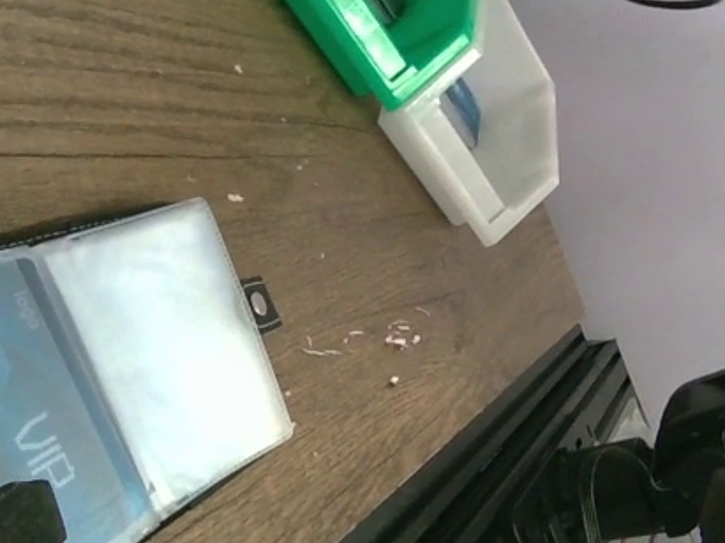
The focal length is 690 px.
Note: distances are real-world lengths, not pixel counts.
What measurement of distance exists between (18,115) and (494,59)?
0.417m

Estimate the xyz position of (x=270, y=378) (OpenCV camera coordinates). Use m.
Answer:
(-0.034, 0.039, 0.256)

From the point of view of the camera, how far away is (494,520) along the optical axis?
40.4cm

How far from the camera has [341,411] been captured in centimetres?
32.6

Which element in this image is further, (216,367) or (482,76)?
(482,76)

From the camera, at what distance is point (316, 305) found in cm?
33.7

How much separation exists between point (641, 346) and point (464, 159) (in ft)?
1.336

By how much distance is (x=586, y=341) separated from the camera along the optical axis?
2.449 ft

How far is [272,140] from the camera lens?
0.354 meters

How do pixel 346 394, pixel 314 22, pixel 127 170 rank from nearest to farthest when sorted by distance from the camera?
pixel 127 170 < pixel 346 394 < pixel 314 22

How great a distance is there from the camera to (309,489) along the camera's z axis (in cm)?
29.1

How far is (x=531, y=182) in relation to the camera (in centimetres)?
48.1

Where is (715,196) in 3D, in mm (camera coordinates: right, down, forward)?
(357, -76, 687)

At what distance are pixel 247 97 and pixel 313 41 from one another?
0.315 feet

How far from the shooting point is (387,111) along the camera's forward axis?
0.434 metres

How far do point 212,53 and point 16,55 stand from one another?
110 millimetres

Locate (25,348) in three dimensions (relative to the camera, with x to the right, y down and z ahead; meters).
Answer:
(-0.095, 0.022, 0.197)

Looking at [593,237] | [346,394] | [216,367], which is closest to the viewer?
[216,367]

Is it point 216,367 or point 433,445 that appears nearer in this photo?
point 216,367

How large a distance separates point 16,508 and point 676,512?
0.418 metres

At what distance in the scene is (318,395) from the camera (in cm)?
31.6

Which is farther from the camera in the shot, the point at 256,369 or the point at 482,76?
the point at 482,76

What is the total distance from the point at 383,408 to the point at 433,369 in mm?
65
